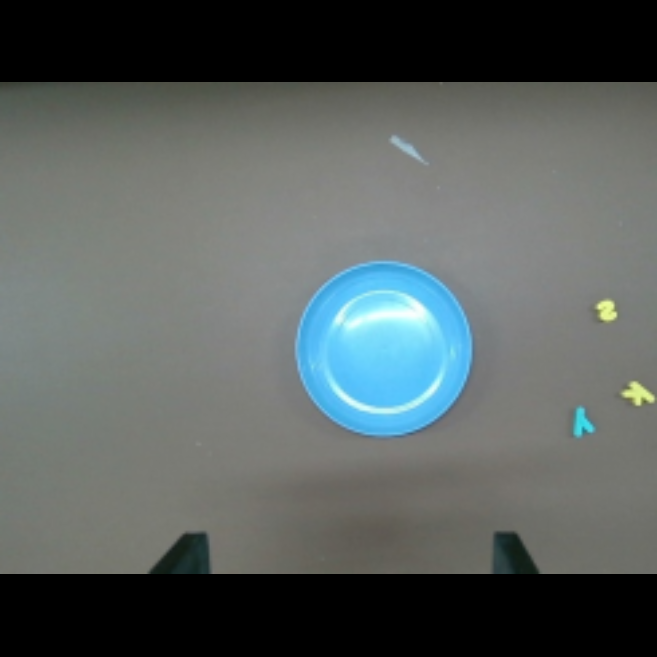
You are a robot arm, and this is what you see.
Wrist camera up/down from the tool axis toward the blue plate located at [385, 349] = up
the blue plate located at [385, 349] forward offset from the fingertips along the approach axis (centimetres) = 40
